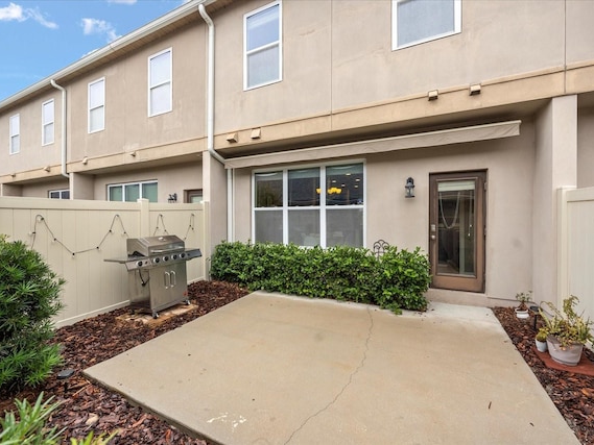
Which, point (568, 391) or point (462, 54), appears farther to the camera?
point (462, 54)

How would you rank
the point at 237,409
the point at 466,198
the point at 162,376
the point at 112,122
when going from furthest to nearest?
the point at 112,122, the point at 466,198, the point at 162,376, the point at 237,409

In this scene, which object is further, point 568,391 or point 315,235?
point 315,235

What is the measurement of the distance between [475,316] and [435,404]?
2.65 meters

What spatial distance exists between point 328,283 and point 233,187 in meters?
3.61

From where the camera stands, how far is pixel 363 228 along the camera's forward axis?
5840mm

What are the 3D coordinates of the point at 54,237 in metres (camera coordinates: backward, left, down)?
(-4.16, 3.58, 0.22)

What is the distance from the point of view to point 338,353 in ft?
11.0

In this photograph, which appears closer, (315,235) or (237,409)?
(237,409)

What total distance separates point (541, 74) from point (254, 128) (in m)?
5.05

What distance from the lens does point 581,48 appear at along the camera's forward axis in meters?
3.90

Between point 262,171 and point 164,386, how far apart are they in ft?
16.9

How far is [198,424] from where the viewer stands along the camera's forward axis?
220cm

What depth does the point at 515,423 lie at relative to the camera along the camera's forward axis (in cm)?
220

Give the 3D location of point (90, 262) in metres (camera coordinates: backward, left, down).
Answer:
(-4.63, 3.40, 0.66)

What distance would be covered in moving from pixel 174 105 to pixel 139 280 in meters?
4.82

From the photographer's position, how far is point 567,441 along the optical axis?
2017 millimetres

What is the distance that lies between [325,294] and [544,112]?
4.71 meters

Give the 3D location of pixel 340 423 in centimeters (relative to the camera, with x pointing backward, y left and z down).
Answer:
(-221, -35, 161)

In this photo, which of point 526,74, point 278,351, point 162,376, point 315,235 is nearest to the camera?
point 162,376

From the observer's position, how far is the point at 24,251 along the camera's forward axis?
2.71 m

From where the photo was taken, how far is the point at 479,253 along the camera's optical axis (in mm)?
4988

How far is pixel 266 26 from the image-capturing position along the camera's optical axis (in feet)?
20.2
